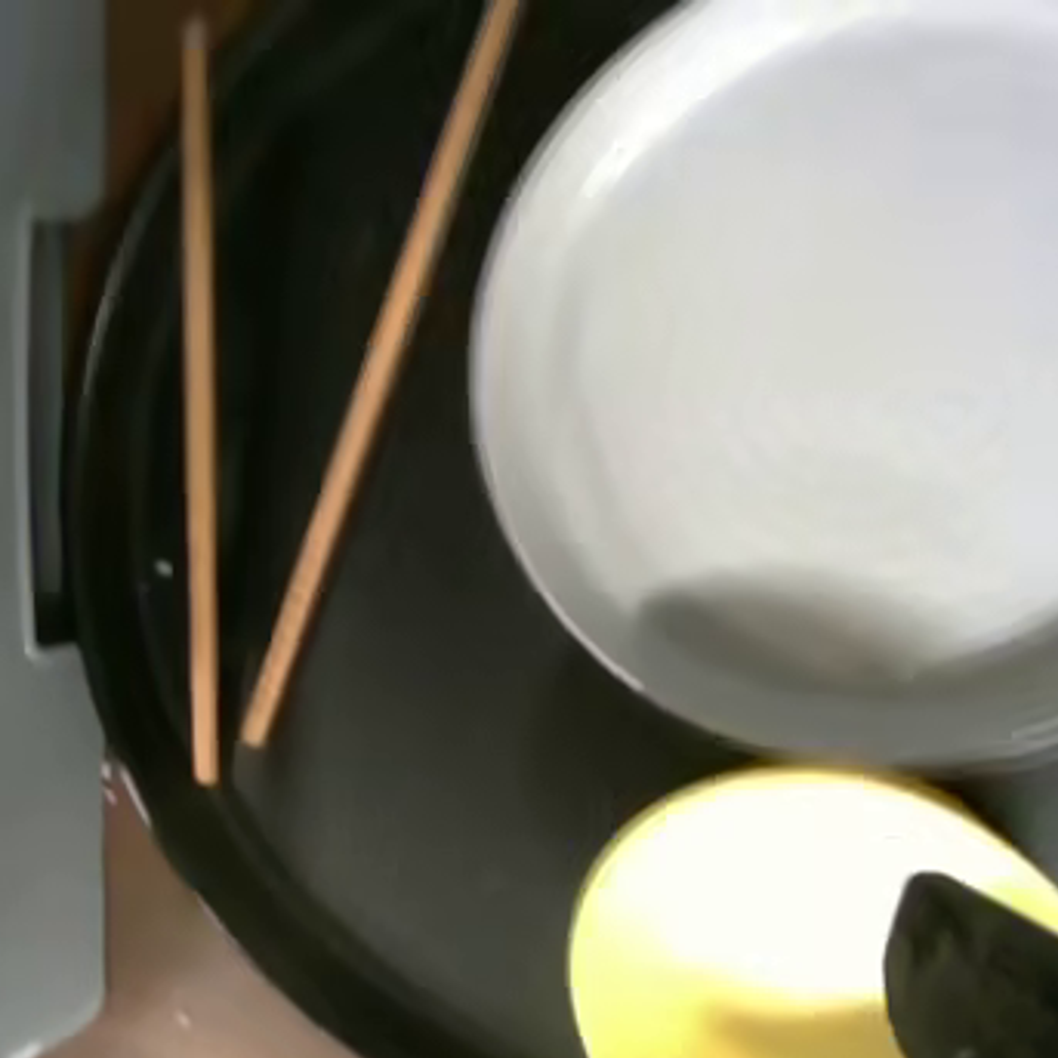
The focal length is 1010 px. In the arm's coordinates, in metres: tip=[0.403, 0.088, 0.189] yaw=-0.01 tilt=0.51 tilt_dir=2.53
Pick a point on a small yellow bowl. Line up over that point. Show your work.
Small yellow bowl: pixel (744, 883)
Spot straight below the gripper: (716, 588)
Error right in the image ≈ 0.012 m
Error up in the image ≈ -0.082 m
Image right, in the arm's axes = (cos(yaw), sin(yaw)) = (cos(-0.01), sin(-0.01)) = (1.000, -0.010)
Image up, in the arm's axes = (-sin(yaw), cos(yaw)) = (0.010, 1.000)
Move = error right × image right + error up × image up = 0.012 × (1.000, -0.010) + (-0.082) × (0.010, 1.000) = (0.011, -0.082) m
Goal = tip + move = (0.403, 0.088) + (0.011, -0.082) = (0.414, 0.006) m
Length of the move = √(0.011² + (-0.082)²) = 0.083 m
Already lined up (within 0.02 m)? 0.083 ≥ 0.02, so no
